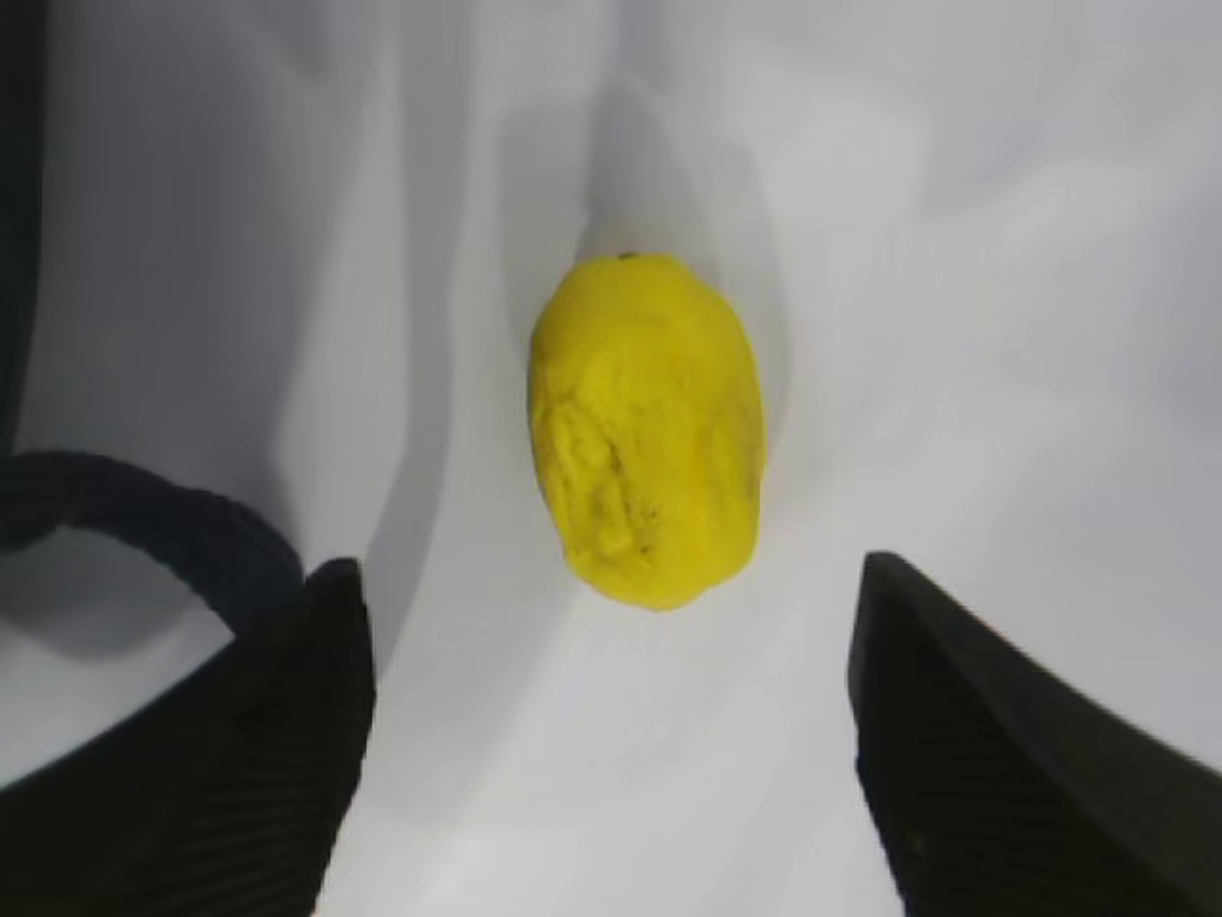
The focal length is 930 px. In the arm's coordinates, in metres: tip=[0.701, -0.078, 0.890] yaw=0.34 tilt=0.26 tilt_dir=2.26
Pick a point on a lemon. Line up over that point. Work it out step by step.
Lemon: at (648, 430)
Going straight down, the gripper lands at: (628, 499)
Offset right in the picture ≈ 0.004 m
Offset up in the picture ≈ 0.014 m
Picture right, in the arm's axes = (cos(yaw), sin(yaw)) = (cos(0.34), sin(0.34)) = (0.943, 0.333)
Picture up, in the arm's axes = (-sin(yaw), cos(yaw)) = (-0.333, 0.943)
Move = offset right × picture right + offset up × picture up = 0.004 × (0.943, 0.333) + 0.014 × (-0.333, 0.943) = (-0.001, 0.015) m
New position = tip + move = (0.701, -0.078) + (-0.001, 0.015) = (0.700, -0.063) m
Length of the move = √((-0.001)² + 0.015²) = 0.015 m
Lined up before the move (within 0.02 m)? 0.015 < 0.02, so yes
